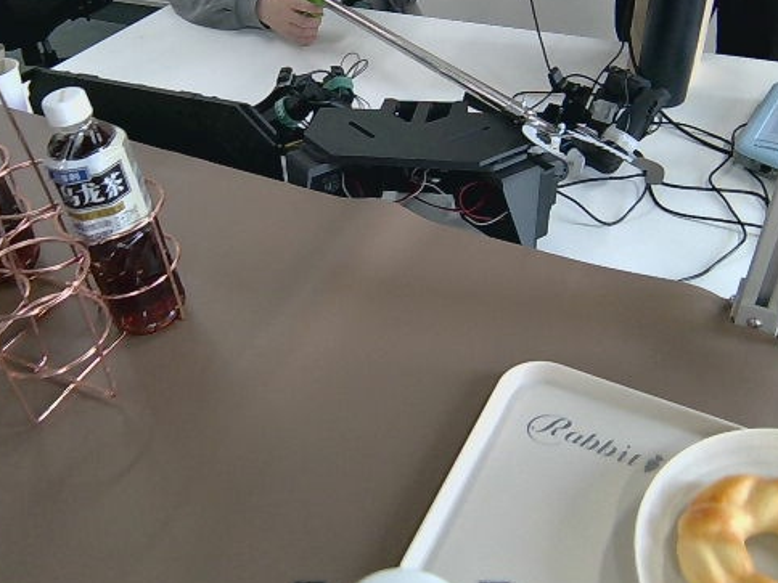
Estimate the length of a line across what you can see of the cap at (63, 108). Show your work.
True size ≈ 3.0 cm
Opposite edges: (46, 115), (88, 99)
Apparent size = √((88 − 46)² + (115 − 99)²) = 45 px
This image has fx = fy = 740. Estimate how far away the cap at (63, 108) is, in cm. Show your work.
Depth = focal length × true size ÷ apparent size = 740 × 3.0 ÷ 45 = 49.3 cm
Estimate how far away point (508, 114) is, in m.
0.822
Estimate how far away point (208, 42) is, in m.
1.394
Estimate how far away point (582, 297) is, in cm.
61.8
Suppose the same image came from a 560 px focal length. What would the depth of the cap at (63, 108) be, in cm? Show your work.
Depth = focal length × true size ÷ apparent size = 560 × 3.0 ÷ 45 = 37.3 cm
